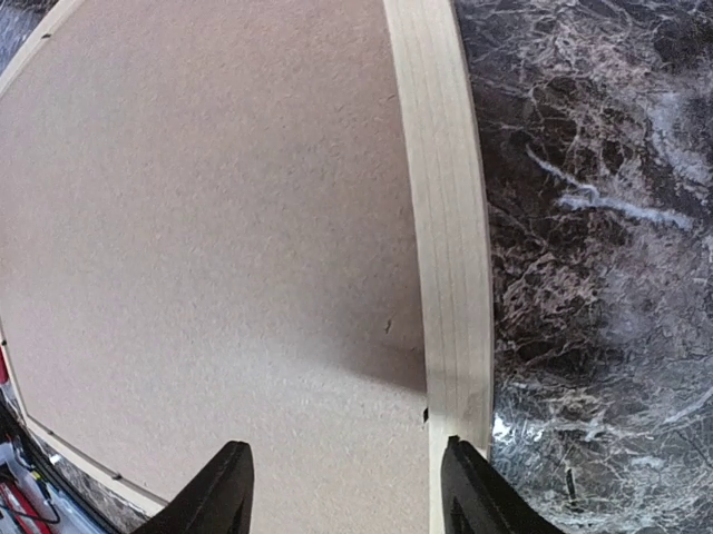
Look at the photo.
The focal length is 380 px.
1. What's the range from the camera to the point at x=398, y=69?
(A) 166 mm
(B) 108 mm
B
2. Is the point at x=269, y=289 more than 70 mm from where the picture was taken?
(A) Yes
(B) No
A
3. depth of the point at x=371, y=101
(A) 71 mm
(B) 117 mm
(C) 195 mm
B
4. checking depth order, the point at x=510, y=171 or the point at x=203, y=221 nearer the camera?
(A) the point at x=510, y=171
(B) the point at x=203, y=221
A
